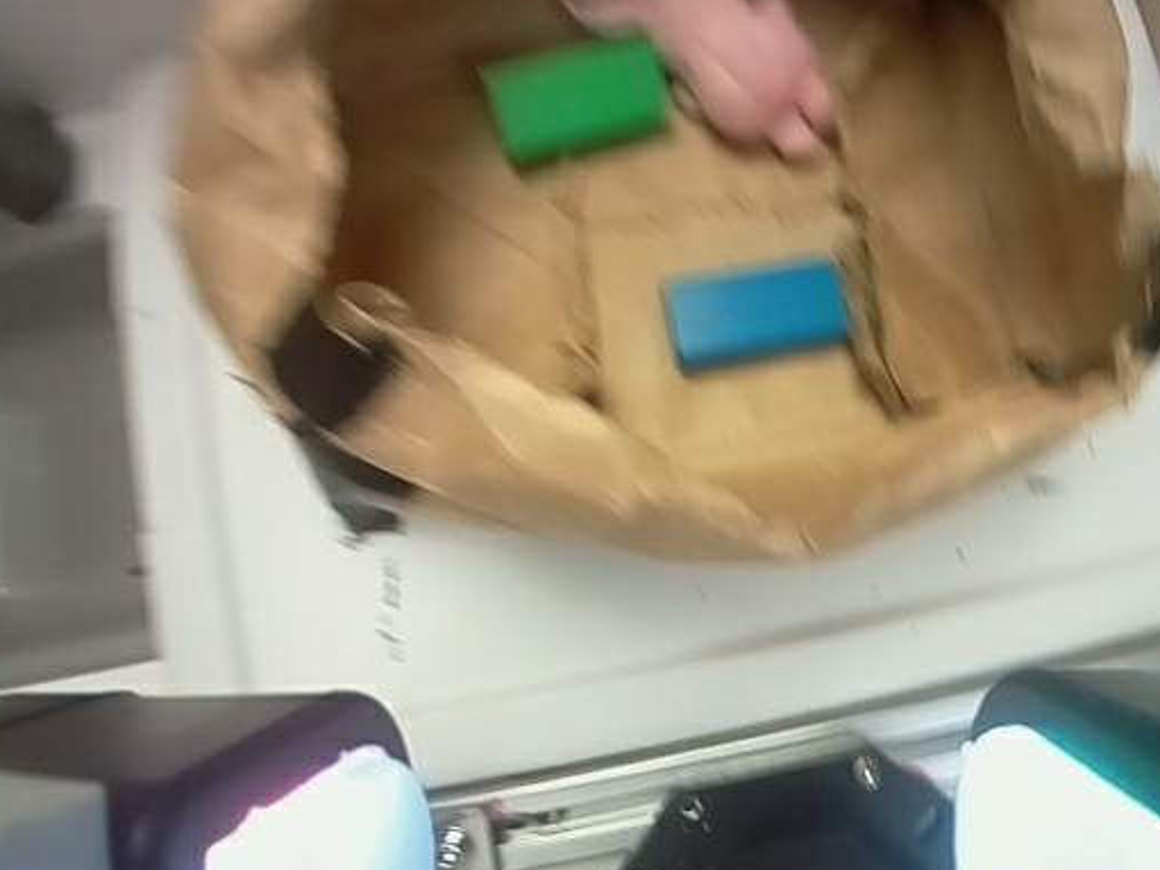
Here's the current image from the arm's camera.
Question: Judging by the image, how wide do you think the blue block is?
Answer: 0.032 m

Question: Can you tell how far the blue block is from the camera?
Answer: 0.265 m

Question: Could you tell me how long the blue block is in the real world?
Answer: 0.063 m

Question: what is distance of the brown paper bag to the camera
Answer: 0.274 m

